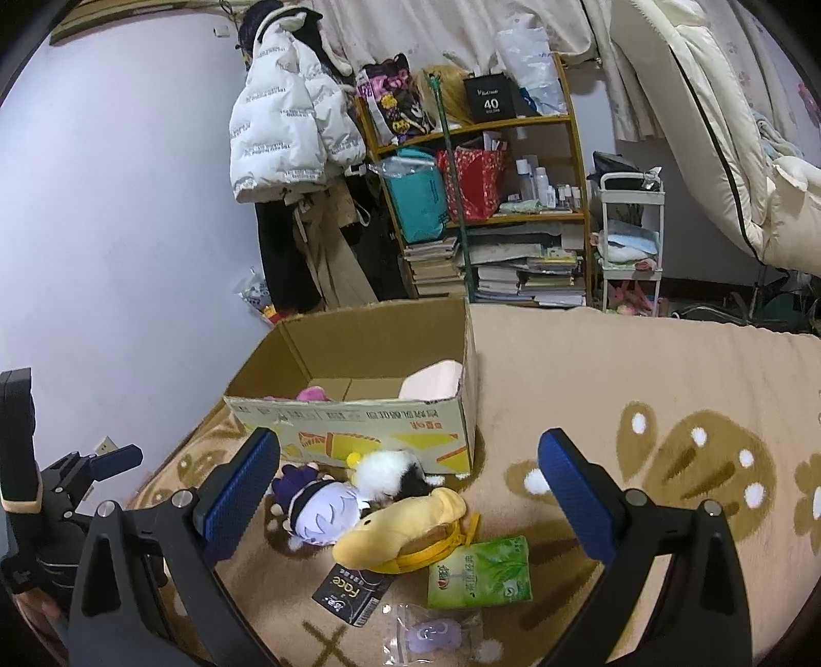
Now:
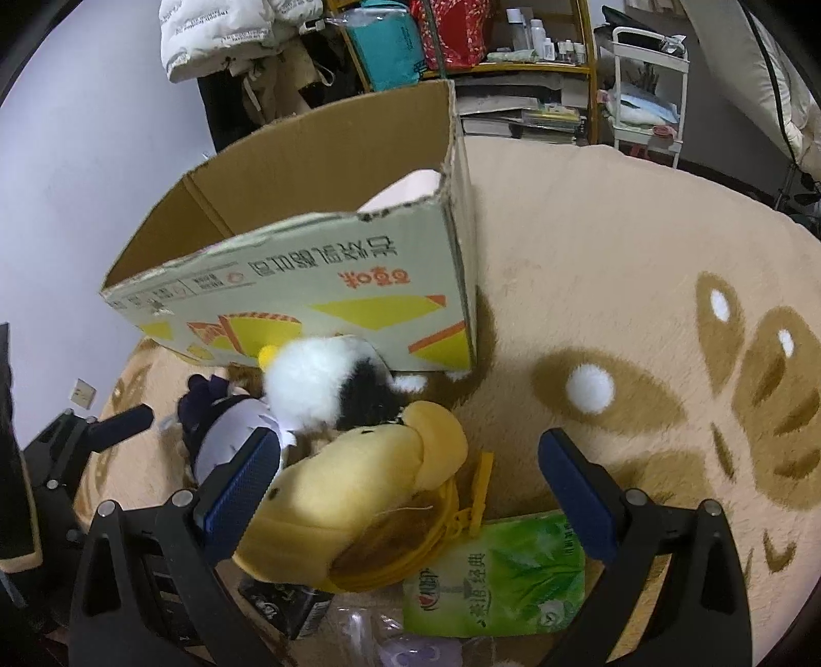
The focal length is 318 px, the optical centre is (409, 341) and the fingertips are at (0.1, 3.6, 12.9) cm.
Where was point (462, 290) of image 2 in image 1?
[465, 433]
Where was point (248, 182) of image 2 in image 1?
[329, 339]
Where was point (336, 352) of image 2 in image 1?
[399, 459]
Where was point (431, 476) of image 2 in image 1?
[447, 518]
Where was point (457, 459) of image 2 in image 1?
[460, 512]
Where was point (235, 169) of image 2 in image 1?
[321, 328]
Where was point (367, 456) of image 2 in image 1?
[415, 506]
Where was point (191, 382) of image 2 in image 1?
[285, 469]
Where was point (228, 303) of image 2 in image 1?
[340, 427]
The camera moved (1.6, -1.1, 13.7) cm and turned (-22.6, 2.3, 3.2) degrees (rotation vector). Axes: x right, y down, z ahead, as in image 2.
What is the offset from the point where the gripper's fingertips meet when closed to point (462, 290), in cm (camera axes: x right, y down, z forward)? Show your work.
Same point in image 1: (465, 433)
Lens distortion: too large to triangulate
Estimated depth ≈ 11.2 cm
Right of the camera = (x - centre x) * depth / focal length = (462 - 409) * 11.2 / 318 = 1.9 cm
Down from the camera = (y - centre y) * depth / focal length = (290 - 341) * 11.2 / 318 = -1.8 cm
From the fingertips = (right, down, depth) - fingertips = (1.9, -1.8, 11.2) - (0.1, 3.6, 12.9) = (1.8, -5.4, -1.7) cm
Would closing now pinch that exact spot? no
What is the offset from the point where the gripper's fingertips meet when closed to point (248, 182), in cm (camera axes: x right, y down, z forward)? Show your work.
Same point in image 1: (329, 339)
Lens distortion: too large to triangulate
Estimated depth ≈ 21.9 cm
Right of the camera ≈ -13.6 cm
Down from the camera ≈ -13.4 cm
From the fingertips = (right, down, depth) - fingertips = (-13.6, -13.4, 21.9) - (0.1, 3.6, 12.9) = (-13.7, -17.0, 9.0) cm
Would closing now pinch that exact spot? no
